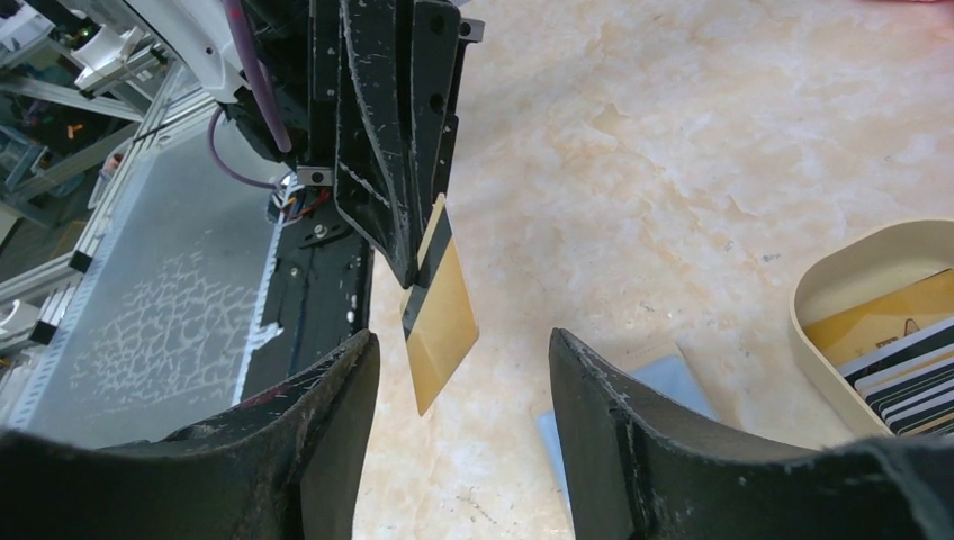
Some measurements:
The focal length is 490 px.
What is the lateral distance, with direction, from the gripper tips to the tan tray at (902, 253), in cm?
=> right: 23
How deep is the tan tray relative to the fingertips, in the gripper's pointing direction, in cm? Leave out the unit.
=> 9
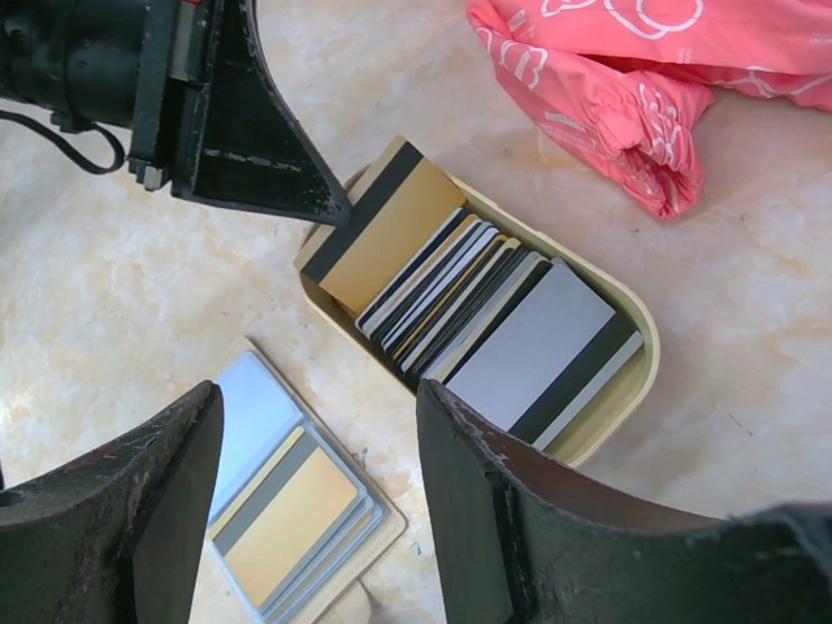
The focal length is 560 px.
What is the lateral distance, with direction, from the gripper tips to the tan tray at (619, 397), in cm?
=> right: 13
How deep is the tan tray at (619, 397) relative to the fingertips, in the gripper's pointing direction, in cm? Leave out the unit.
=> 5
